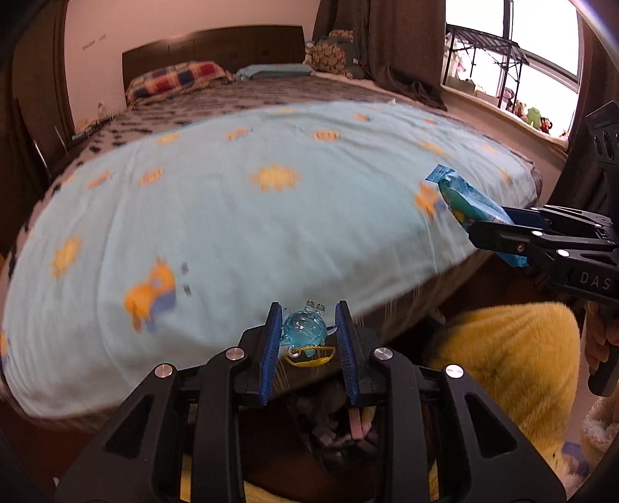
Find the depth of the spot at (x=206, y=267). Report lengths in inches. No need to be exact. Reply in plain English.
Depth: 7 inches.
Tell me which of the spot at (x=113, y=187) and the spot at (x=472, y=79) sits nearer to the lens. Reply in plain English.
Going with the spot at (x=113, y=187).
For the spot at (x=291, y=151) and the spot at (x=282, y=205), whose distance to the camera is larger? Reply in plain English.
It would be the spot at (x=291, y=151).
How far back from the lens is the spot at (x=389, y=175) in inches? No need to be exact. Reply in plain English.
11 inches, roughly.
